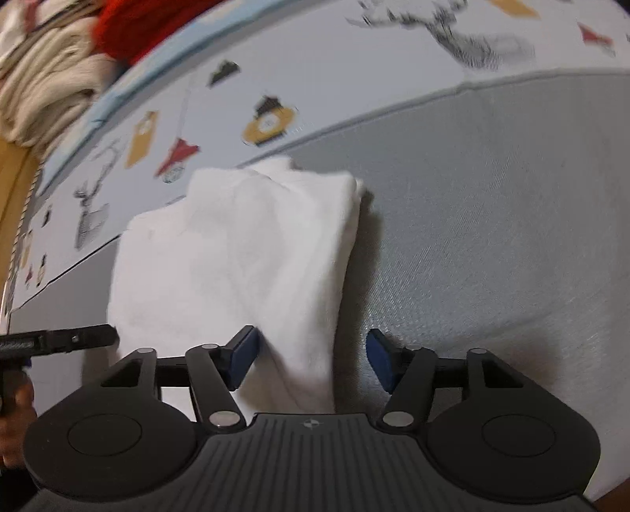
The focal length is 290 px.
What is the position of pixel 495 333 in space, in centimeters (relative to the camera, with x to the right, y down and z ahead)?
(11.1, 4.1, 15.1)

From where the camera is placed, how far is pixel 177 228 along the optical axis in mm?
222

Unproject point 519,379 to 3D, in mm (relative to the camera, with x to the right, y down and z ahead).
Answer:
(58, 32, 64)

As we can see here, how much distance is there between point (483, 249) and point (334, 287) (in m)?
0.104

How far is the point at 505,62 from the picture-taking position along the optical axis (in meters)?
0.201

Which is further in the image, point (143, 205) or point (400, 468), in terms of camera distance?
point (143, 205)

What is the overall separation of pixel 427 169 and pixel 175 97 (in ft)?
1.441

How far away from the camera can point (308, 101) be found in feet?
0.900

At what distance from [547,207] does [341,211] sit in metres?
0.151

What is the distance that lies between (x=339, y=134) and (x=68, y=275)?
487 mm

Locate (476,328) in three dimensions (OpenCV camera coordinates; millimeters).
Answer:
(100, 38, 158)

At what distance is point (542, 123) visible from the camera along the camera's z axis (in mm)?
172

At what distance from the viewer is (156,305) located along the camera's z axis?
207 millimetres

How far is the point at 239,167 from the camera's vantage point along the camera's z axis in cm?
27.9

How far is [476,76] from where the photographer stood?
0.209 metres

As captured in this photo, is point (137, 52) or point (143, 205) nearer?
point (143, 205)

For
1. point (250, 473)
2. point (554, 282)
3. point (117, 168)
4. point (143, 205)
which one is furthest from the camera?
point (117, 168)

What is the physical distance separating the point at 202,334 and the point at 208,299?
0.077 ft

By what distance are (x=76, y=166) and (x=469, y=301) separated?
835 mm

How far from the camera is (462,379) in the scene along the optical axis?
0.082 m

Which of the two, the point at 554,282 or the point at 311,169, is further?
the point at 311,169

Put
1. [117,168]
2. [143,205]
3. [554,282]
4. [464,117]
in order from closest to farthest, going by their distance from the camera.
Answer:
[554,282] → [464,117] → [143,205] → [117,168]

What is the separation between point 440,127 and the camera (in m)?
0.208
